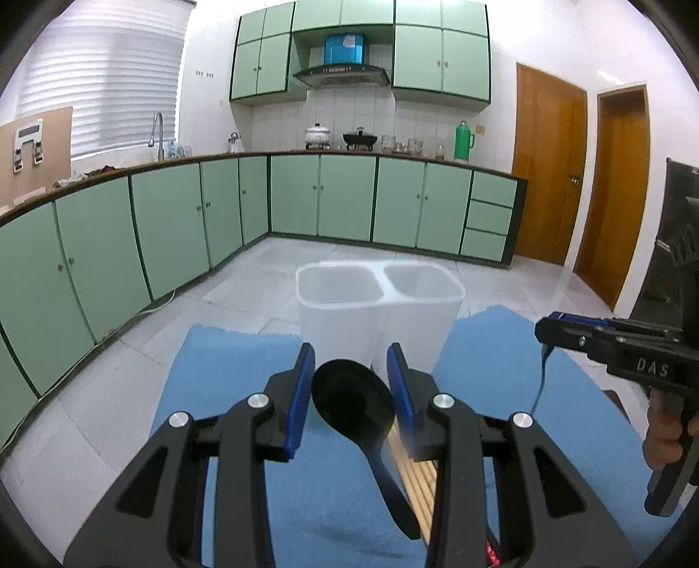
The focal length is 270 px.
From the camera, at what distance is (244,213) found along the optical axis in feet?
6.319

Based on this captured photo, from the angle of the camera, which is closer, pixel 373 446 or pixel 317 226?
pixel 373 446

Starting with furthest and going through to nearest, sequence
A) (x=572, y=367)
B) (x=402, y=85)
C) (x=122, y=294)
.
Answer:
(x=402, y=85)
(x=122, y=294)
(x=572, y=367)

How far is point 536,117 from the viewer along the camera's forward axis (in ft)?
5.740

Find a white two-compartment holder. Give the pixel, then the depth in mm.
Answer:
(378, 315), 214 mm

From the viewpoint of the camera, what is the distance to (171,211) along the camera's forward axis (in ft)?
3.877

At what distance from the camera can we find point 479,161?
2.150 metres

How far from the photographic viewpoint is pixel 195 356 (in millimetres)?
297

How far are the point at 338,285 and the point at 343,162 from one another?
195.9cm

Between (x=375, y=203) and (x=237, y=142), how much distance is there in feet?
4.928

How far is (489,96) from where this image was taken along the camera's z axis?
1492 mm

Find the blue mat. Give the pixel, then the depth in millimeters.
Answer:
[227,376], 276 millimeters

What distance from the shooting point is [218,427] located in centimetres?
6.6

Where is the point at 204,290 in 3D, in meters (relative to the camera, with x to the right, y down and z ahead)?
(-0.873, 0.026, 1.435)

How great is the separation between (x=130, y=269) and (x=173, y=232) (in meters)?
0.339

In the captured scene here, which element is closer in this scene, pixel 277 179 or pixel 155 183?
pixel 155 183

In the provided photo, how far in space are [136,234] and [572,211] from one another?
361.1cm

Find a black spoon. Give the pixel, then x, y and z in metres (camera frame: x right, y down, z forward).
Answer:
(352,400), at (0.001, 0.047, 0.104)

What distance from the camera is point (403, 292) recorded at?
281mm

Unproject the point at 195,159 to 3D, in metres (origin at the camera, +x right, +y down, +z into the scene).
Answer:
(-0.910, -0.742, 1.251)
